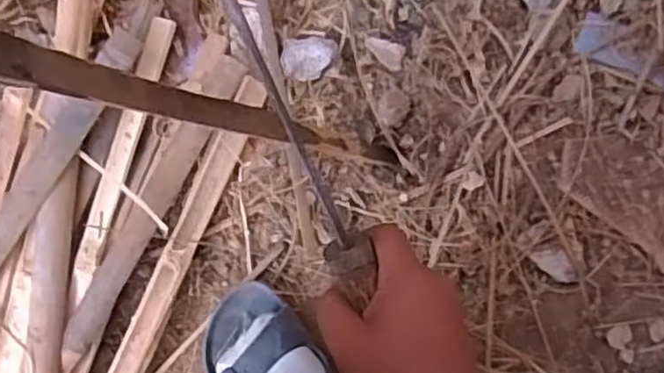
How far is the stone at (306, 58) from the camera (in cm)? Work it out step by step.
Endpoints: (281, 55), (338, 55)
True span ≈ 5.4 cm
Apparent span = 338 - 281 = 57 px
Focal length ≈ 710 px
Depth = focal length * true span / apparent span = 710 * 5.4 / 57 = 67.3 cm
